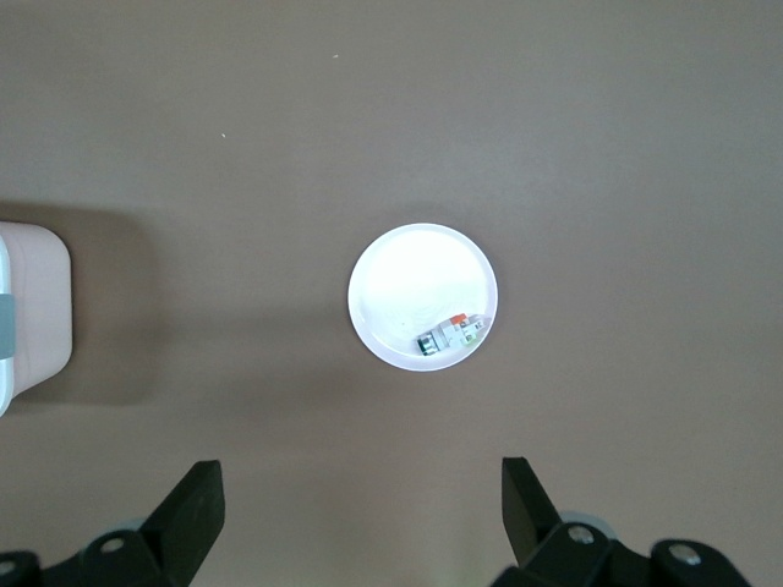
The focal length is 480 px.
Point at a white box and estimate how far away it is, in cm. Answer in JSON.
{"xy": [37, 335], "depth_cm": 52.9}
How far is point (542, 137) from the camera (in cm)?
57.9
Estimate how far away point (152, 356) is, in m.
0.616
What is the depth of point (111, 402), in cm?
62.4
